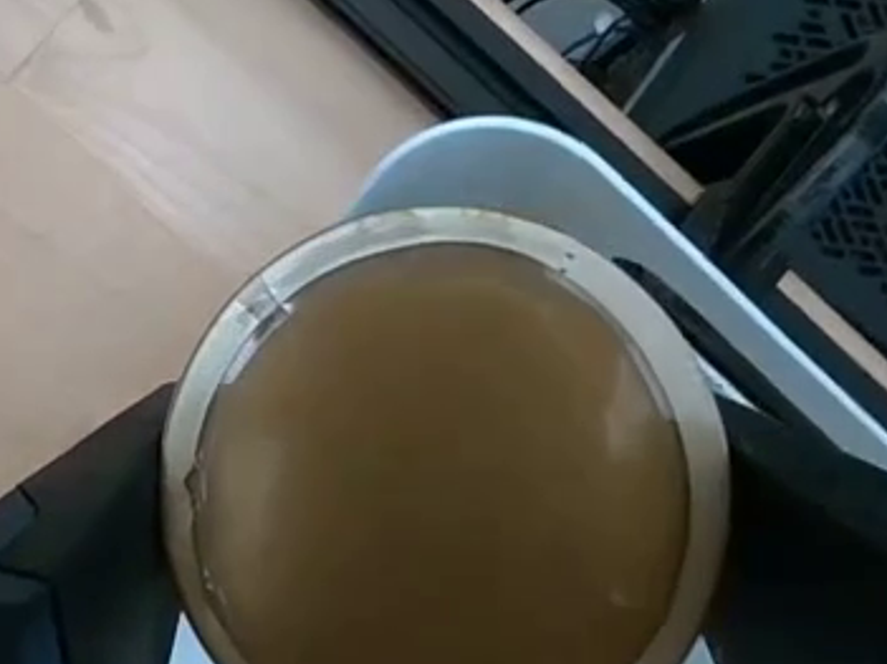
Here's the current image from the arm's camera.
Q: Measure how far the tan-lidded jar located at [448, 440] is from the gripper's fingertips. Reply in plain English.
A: Distance from the claw tips to the tan-lidded jar located at [448, 440] is estimated at 1 in.
